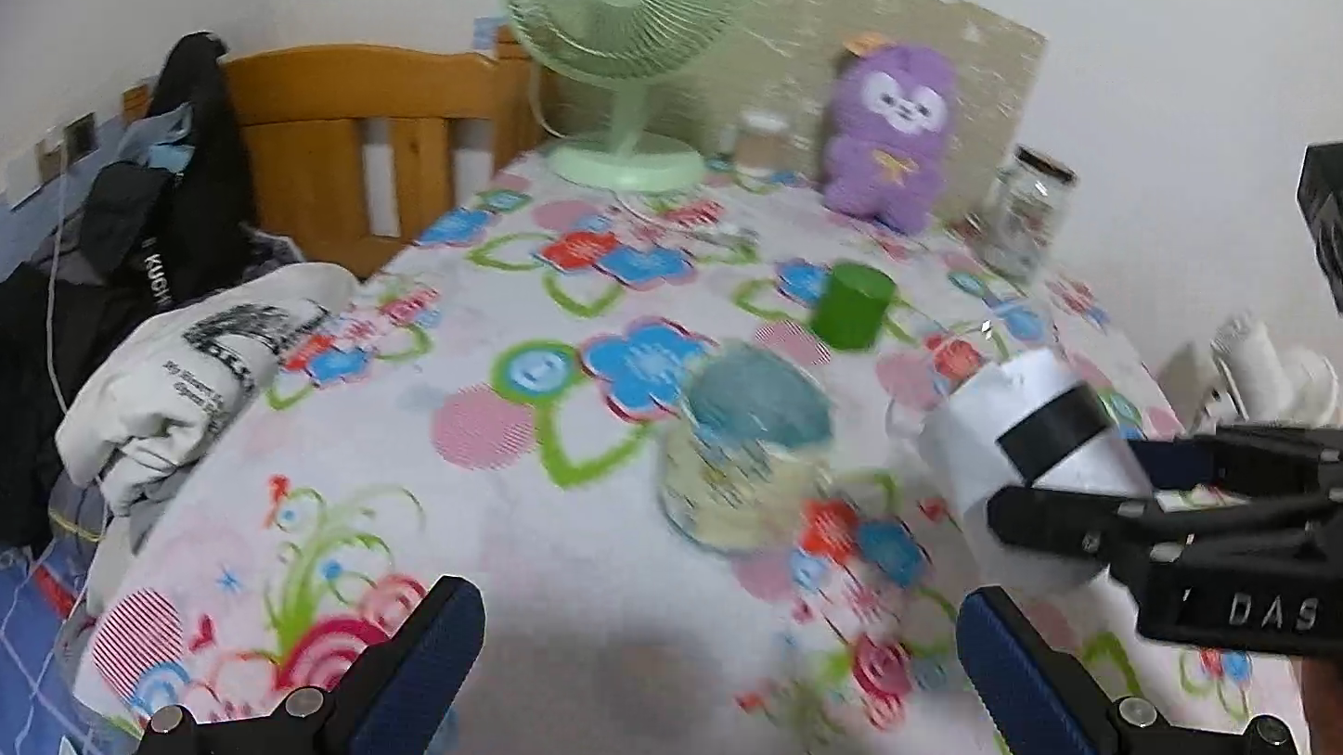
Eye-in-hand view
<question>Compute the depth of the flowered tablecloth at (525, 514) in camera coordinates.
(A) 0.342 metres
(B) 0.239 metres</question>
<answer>B</answer>
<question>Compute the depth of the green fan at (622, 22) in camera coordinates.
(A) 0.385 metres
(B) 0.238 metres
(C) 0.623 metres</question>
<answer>A</answer>
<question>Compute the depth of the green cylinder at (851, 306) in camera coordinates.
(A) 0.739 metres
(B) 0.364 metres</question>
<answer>B</answer>
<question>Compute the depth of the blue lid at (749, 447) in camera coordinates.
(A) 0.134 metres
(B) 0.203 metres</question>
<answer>B</answer>
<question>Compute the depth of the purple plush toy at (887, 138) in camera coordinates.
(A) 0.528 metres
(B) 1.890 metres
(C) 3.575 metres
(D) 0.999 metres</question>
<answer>A</answer>
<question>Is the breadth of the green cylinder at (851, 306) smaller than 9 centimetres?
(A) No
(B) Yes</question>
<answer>B</answer>
